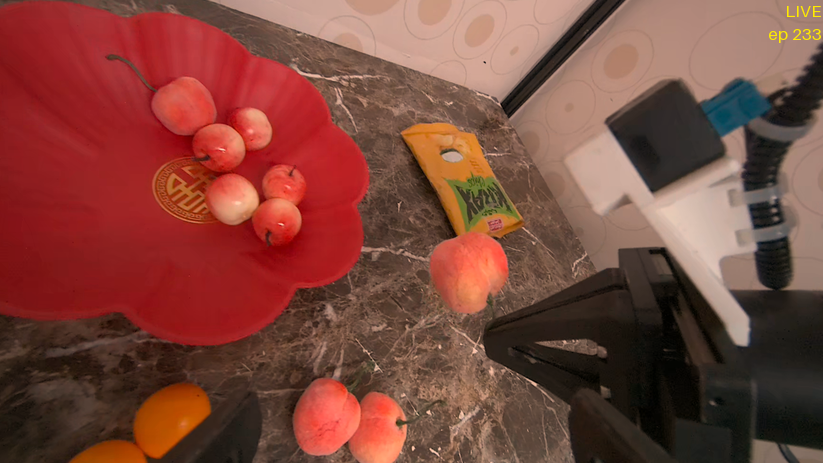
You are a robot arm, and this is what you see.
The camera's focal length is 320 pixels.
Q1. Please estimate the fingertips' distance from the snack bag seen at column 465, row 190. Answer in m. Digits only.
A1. 0.362

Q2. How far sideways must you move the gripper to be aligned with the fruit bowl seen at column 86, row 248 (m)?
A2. left by 0.197

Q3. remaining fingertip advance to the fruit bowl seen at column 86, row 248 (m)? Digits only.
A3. 0.104

